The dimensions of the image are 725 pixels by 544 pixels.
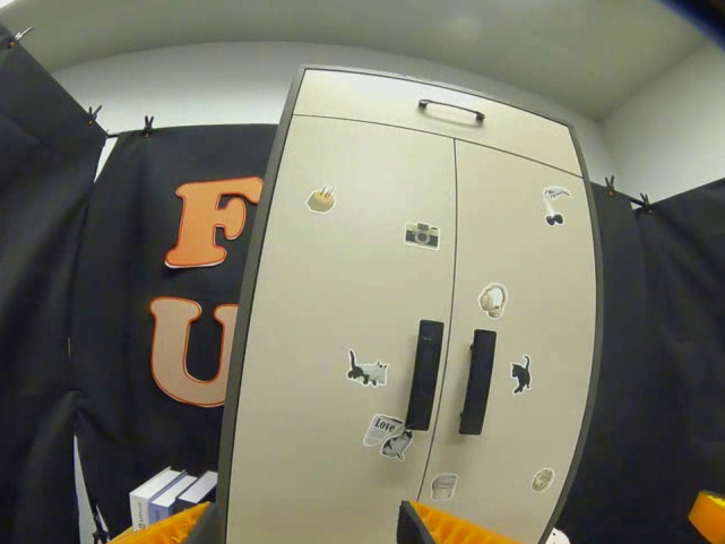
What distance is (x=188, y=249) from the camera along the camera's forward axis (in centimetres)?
96.5

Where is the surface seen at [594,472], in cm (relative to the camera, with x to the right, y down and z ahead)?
(77.2, 64.9, 80.0)

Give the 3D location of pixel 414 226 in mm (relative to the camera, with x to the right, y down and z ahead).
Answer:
(77, -76, 525)

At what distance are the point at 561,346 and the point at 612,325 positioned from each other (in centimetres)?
64.0

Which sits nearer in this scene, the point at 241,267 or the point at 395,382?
the point at 395,382

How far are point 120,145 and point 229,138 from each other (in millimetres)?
397

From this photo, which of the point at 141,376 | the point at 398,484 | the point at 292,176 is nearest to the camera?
the point at 398,484

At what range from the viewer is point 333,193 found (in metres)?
0.521

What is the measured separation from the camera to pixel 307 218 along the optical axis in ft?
1.649

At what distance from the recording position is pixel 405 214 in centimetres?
52.9

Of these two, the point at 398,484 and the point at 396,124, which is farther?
the point at 396,124

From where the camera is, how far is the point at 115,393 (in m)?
0.826

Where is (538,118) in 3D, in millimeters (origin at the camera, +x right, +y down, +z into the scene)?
(386, -389, 652)

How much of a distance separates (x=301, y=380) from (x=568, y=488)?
51.1 centimetres

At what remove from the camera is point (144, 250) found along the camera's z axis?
95.1 centimetres

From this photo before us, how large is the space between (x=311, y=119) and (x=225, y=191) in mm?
568

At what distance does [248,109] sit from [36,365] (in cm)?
117.2

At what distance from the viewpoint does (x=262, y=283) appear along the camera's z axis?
46.5 cm

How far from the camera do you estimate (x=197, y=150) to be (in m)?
1.062

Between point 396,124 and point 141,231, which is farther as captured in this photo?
point 141,231

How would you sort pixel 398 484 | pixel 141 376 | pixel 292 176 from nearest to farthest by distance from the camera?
pixel 398 484
pixel 292 176
pixel 141 376

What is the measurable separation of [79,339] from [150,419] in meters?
0.352

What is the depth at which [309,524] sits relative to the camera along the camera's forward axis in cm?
38.3
